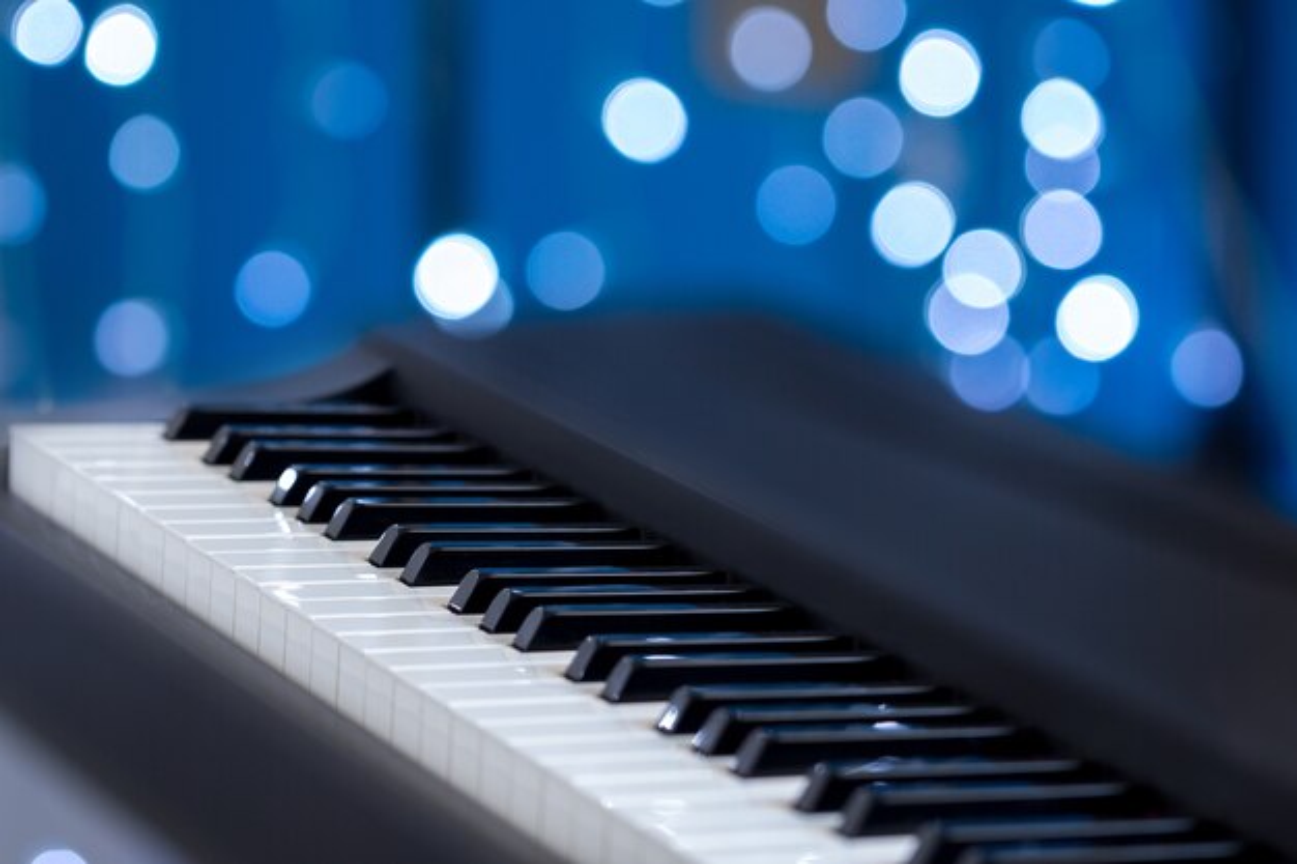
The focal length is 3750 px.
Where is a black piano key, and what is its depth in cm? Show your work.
Position in the image: (983, 802)
Edges: (844, 811), (1146, 796)
Size in the image = √((1146 − 844)² + (811 − 796)²) = 302 px
True size ≈ 8.3 cm
Distance from the camera = focal length × true size / size in the image = 3750 × 8.3 / 302 = 103.1 cm
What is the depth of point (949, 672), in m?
1.10
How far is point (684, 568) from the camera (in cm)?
119.7
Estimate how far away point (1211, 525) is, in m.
1.10
